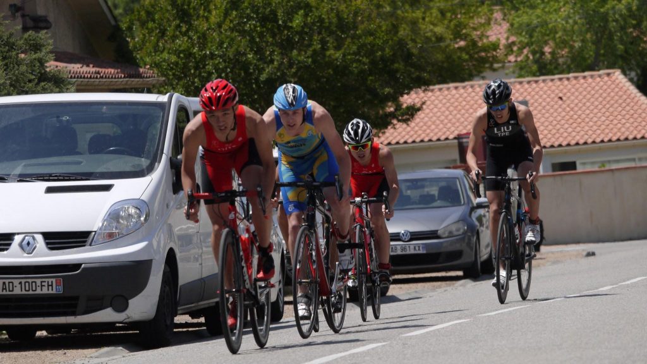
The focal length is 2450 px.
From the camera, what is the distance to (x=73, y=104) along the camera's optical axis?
22.5 meters

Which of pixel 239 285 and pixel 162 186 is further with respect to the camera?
pixel 162 186

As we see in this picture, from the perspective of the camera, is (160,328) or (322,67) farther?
(322,67)

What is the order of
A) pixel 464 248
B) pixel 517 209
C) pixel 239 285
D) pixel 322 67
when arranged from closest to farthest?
pixel 239 285 < pixel 517 209 < pixel 464 248 < pixel 322 67

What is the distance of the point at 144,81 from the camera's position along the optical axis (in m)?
54.1

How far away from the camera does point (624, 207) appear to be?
6944 centimetres

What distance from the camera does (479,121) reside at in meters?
23.6

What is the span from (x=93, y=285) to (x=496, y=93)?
17.1ft

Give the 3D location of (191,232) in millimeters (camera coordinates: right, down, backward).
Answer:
(-1206, 458, -22297)

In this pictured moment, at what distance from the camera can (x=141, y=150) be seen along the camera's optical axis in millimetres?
21469

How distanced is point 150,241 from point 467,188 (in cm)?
1959

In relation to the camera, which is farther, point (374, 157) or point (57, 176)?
point (374, 157)

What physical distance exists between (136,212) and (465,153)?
44258 millimetres

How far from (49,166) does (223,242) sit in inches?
195

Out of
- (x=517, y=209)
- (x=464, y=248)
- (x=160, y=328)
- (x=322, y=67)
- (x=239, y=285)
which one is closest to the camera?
(x=239, y=285)

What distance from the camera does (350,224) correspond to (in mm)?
22187

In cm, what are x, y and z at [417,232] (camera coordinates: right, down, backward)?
(139, 75, -3612)

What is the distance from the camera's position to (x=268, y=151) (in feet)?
57.7

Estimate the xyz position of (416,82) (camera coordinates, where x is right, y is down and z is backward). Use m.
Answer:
(2.20, -2.35, -57.87)

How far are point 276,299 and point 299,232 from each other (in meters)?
7.91

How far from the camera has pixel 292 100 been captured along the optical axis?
1844cm

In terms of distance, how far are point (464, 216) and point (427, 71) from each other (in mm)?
30966

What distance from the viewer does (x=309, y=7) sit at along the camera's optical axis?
5103 centimetres
